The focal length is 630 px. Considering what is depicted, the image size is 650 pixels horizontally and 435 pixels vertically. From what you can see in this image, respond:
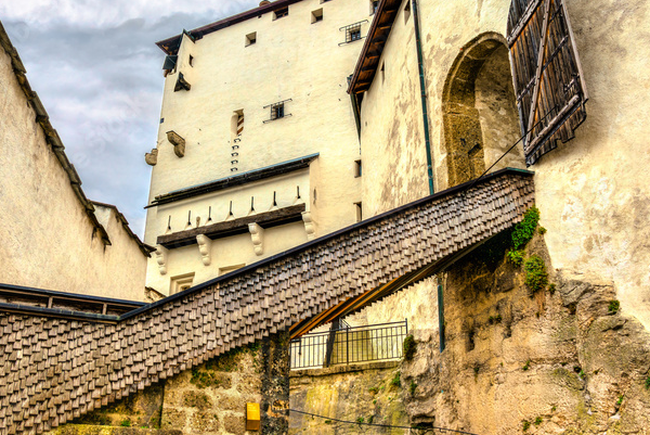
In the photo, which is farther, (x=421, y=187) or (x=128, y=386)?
(x=421, y=187)

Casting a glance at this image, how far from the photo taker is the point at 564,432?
7932 millimetres

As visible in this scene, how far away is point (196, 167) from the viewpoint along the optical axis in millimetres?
24320

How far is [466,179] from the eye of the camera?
11624mm

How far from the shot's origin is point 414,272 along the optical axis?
902cm

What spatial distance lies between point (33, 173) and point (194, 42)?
1877 cm

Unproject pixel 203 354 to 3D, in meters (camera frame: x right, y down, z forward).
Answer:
(-1.37, 1.53, 7.07)

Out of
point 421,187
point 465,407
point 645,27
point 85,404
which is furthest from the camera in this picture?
point 421,187

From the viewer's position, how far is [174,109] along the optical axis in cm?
2616

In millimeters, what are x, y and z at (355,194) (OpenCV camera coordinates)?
(999, -750, 20352)

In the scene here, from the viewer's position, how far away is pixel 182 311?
725 centimetres

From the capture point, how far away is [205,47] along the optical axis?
27.2 m

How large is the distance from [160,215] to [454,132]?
14653mm

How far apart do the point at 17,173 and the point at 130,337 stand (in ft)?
13.7

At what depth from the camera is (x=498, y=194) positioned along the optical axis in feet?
30.1

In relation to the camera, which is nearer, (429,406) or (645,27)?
(645,27)

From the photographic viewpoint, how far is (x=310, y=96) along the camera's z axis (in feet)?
75.5

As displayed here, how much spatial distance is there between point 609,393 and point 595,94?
388cm

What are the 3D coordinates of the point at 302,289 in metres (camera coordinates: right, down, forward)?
(-0.28, 0.88, 7.78)

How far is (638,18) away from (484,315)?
4.74 metres

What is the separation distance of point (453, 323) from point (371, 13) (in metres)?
15.6

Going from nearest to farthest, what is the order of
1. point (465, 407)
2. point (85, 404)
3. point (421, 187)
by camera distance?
point (85, 404), point (465, 407), point (421, 187)

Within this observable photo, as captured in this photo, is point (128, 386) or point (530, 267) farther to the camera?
point (530, 267)
